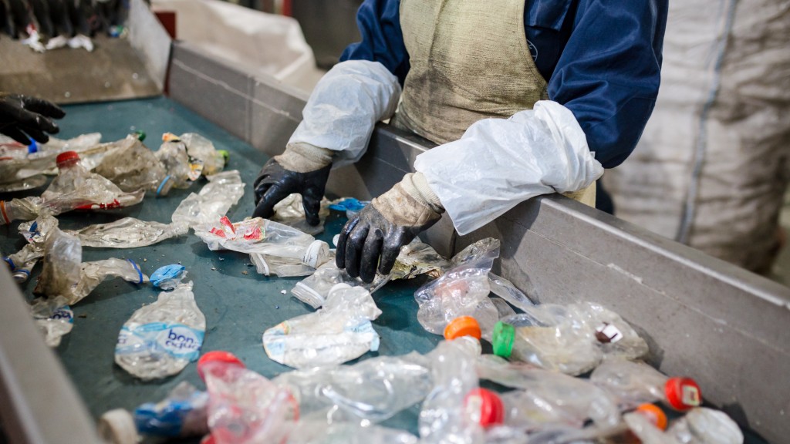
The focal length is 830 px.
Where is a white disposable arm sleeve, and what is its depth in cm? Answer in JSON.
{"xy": [508, 163], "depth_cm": 122.0}
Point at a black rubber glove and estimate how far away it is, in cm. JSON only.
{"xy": [383, 232], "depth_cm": 127.1}
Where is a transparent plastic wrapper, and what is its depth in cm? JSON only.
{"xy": [354, 401], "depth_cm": 105.2}
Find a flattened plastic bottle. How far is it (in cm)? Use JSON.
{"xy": [326, 331], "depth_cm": 117.5}
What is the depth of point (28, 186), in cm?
159.0
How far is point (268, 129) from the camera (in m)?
1.857
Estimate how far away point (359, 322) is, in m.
1.188
